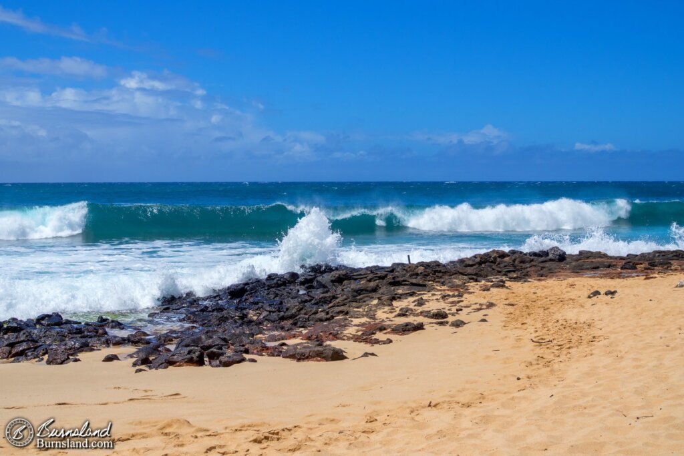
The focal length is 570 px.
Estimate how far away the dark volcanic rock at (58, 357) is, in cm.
704.7
